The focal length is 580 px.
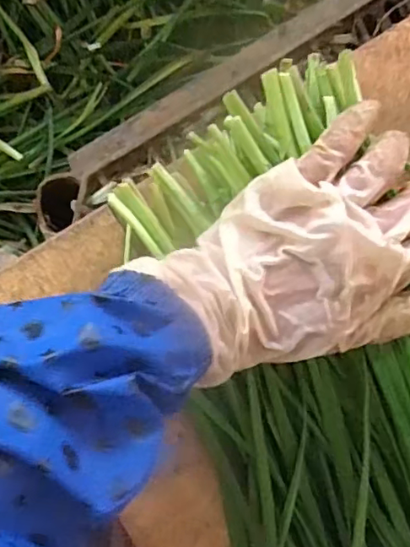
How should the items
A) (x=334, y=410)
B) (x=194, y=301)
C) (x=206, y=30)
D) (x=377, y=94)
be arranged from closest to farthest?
(x=194, y=301)
(x=334, y=410)
(x=377, y=94)
(x=206, y=30)

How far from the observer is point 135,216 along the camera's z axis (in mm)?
311

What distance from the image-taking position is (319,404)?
1.073 feet

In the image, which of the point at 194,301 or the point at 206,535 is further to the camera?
the point at 206,535

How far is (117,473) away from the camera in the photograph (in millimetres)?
211

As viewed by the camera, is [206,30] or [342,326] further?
[206,30]

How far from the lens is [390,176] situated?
0.280 m

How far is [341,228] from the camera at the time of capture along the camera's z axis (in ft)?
0.868

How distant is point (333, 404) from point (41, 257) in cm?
18.6

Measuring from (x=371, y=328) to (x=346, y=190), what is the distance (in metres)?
0.068

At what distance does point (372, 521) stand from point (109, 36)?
0.486 m

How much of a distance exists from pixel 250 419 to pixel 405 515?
0.343ft

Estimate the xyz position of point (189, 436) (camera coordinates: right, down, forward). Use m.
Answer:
(-0.009, 0.097, 0.345)

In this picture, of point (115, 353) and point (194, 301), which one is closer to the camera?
point (115, 353)

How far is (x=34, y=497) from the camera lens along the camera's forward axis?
206 mm

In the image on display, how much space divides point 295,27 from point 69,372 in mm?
276

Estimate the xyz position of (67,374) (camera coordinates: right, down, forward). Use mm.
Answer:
(-48, 35, 203)

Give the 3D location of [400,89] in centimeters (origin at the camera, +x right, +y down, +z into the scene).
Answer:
(12.1, -11.4, 36.1)

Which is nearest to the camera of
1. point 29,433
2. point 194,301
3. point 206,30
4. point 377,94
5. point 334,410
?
point 29,433

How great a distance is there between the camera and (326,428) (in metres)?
0.328

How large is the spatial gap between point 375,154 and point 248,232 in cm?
7.3

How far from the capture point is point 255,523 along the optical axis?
34.6cm

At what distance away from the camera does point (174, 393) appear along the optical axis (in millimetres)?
223
